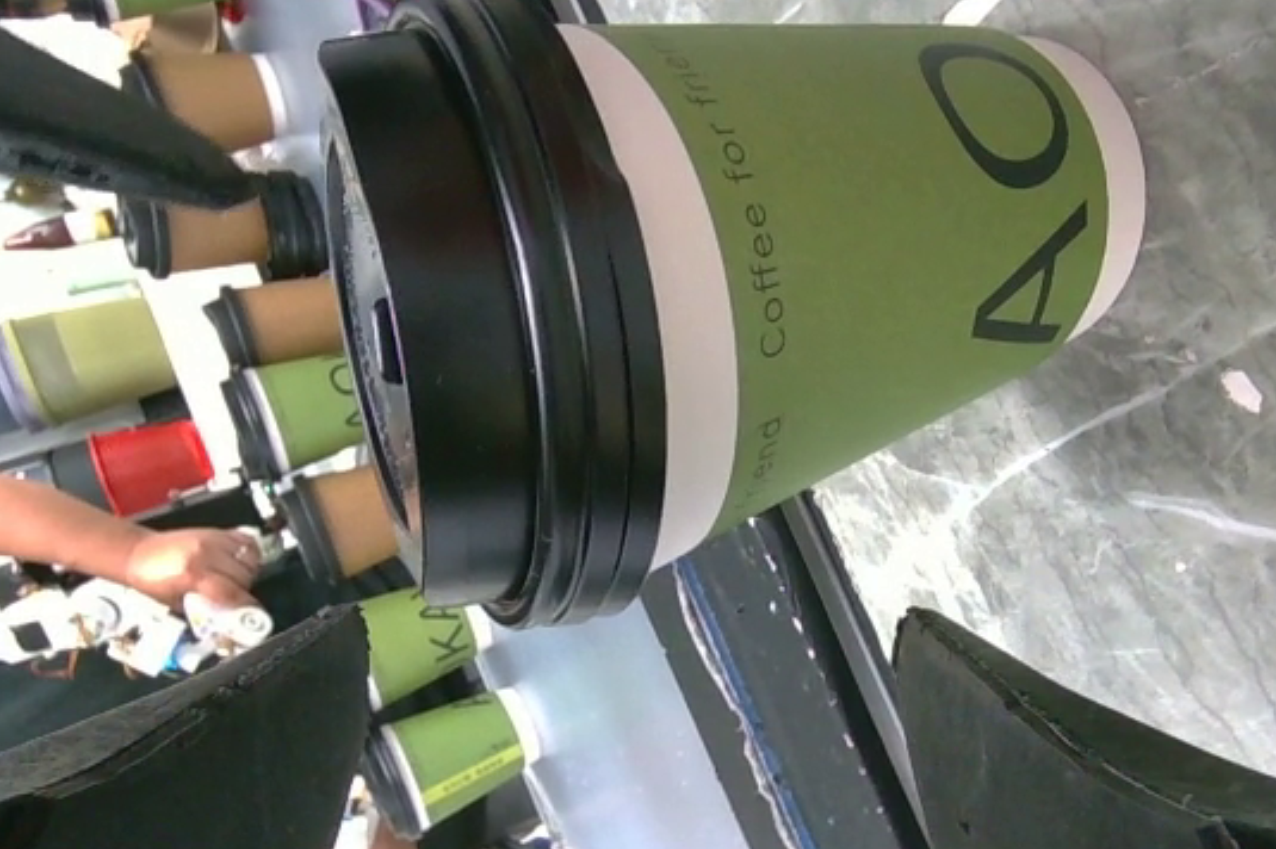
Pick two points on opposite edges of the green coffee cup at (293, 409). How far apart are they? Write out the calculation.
Actual span ≈ 7.7 cm
Edge pixels: (281, 363), (309, 465)
Span in pixels = √((309 − 281)² + (465 − 363)²) = 106 px
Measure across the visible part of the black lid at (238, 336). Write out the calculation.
Actual span ≈ 5.7 cm
Edge pixels: (219, 297), (252, 363)
Span in pixels = √((252 − 219)² + (363 − 297)²) = 74 px
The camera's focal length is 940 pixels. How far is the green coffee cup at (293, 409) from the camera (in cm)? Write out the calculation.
Distance = focal length × actual span ÷ span in pixels = 940 × 7.7 ÷ 106 = 68.3 cm
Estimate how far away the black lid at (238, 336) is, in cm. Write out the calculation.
Distance = focal length × actual span ÷ span in pixels = 940 × 5.7 ÷ 74 = 72.4 cm
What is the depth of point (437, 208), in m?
0.098
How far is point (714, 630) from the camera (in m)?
0.367
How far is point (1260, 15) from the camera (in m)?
0.137
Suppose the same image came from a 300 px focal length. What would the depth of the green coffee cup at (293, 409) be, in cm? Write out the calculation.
Distance = focal length × actual span ÷ span in pixels = 300 × 7.7 ÷ 106 = 21.8 cm
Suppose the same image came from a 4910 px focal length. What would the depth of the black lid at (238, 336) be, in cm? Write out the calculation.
Distance = focal length × actual span ÷ span in pixels = 4910 × 5.7 ÷ 74 = 378.2 cm
